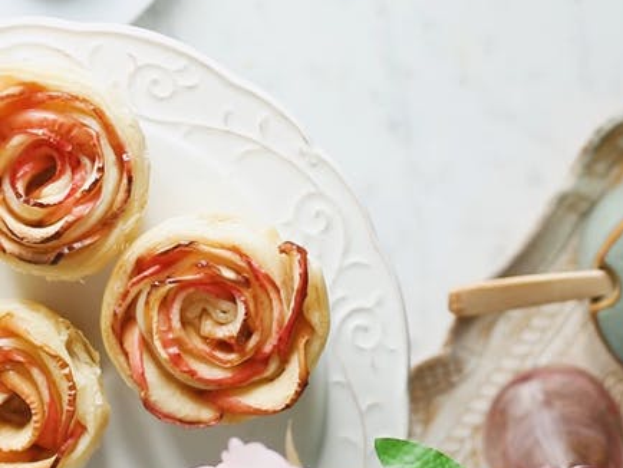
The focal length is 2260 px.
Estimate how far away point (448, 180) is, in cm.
102.1
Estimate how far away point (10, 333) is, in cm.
81.8
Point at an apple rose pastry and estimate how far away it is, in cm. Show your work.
Location: (214, 320)
Endpoints: (102, 309), (326, 332)
Apparent size = √((326 - 102)² + (332 - 309)²) = 225 px
True size ≈ 8.1 cm
Depth = focal length · true size / apparent size = 2260 · 8.1 / 225 = 81.4 cm
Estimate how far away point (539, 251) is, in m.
0.996
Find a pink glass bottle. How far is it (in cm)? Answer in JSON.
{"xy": [556, 441], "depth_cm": 93.7}
